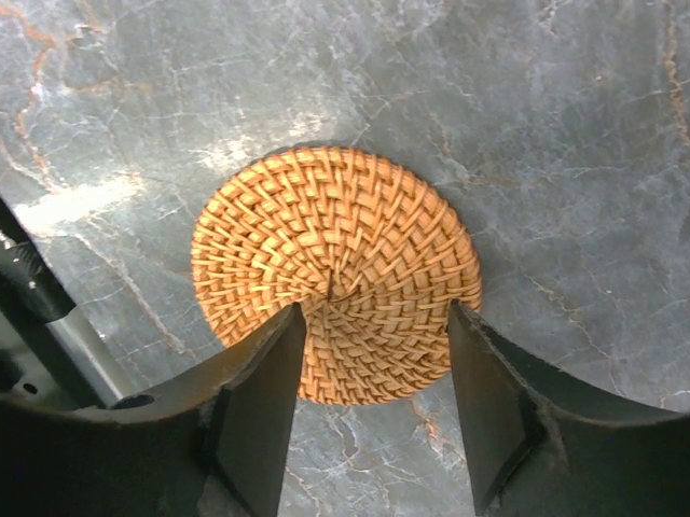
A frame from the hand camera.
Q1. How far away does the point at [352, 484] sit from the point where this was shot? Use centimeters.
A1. 21.1 cm

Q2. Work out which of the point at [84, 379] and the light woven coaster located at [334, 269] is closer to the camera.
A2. the light woven coaster located at [334, 269]

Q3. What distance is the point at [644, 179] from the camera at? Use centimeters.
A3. 12.6 cm

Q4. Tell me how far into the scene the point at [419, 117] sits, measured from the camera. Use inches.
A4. 5.1 in

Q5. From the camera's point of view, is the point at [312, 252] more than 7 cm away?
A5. yes

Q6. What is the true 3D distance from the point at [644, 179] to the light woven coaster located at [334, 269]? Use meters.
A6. 0.095 m

